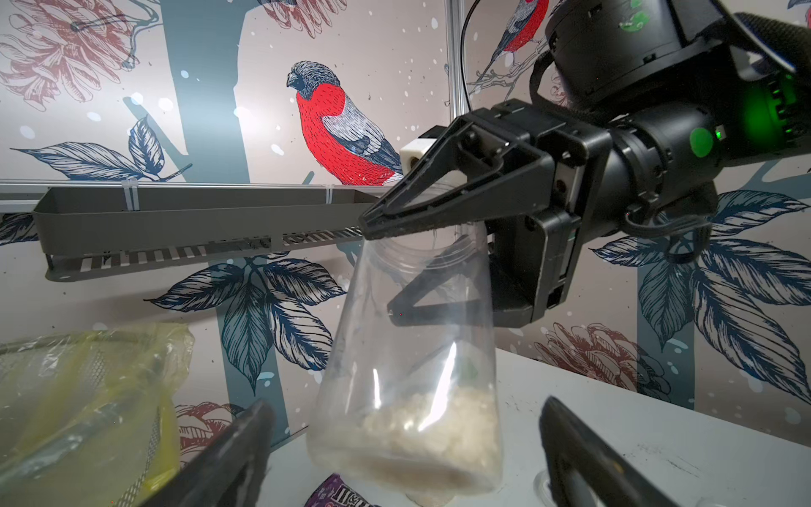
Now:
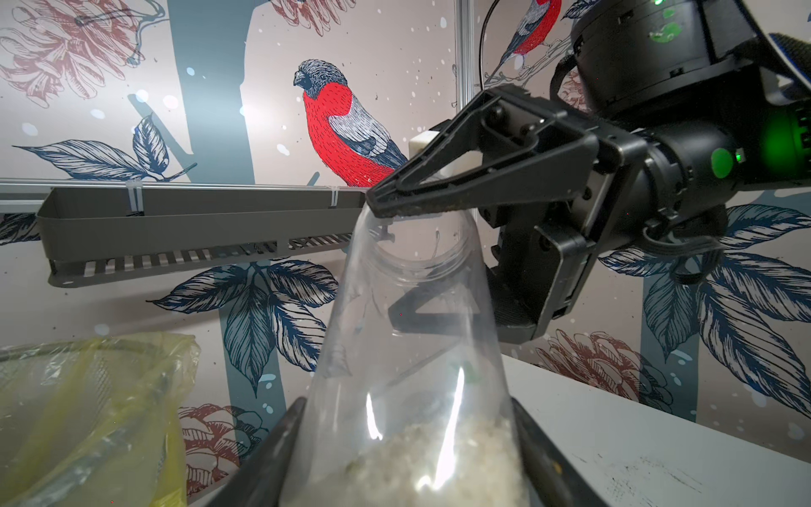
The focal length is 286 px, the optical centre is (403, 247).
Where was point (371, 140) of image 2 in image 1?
[365, 139]
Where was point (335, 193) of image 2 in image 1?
[329, 191]
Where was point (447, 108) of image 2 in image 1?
[440, 107]
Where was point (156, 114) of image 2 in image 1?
[151, 116]
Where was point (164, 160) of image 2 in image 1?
[159, 161]
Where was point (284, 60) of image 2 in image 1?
[277, 62]
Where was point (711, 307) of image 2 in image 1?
[704, 294]
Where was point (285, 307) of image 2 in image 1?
[282, 305]
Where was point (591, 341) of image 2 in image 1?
[588, 333]
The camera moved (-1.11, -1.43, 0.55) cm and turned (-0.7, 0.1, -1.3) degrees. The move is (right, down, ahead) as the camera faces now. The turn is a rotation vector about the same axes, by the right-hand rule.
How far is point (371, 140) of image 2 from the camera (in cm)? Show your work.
Match in image 1: (365, 139)
Lens distortion: small
Without the rotation = (365, 139) rotated by (0.7, -0.1, 1.3) degrees = (367, 134)
Shift in y = 134 - 140 = -6 px, too small to triangulate
Estimated depth ≈ 65.9 cm
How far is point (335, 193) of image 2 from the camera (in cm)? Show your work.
Match in image 1: (329, 191)
Lens distortion: small
Without the rotation = (329, 191) rotated by (0.7, -0.1, 1.3) degrees = (330, 186)
Shift in y = 186 - 193 = -7 px, too small to triangulate
Estimated depth ≈ 53.7 cm
